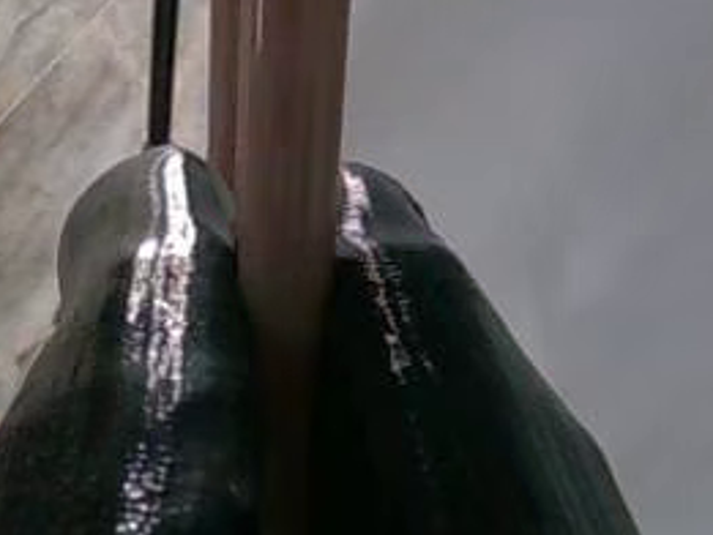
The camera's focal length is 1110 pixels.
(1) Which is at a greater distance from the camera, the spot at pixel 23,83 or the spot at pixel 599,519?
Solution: spot at pixel 23,83
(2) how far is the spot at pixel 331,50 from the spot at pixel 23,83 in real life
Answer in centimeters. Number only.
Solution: 93
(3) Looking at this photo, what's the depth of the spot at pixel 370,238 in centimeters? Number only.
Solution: 7
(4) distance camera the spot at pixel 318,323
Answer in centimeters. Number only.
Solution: 7
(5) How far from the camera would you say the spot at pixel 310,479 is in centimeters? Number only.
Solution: 7
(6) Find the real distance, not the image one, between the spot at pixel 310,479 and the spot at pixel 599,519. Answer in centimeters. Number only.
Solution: 2
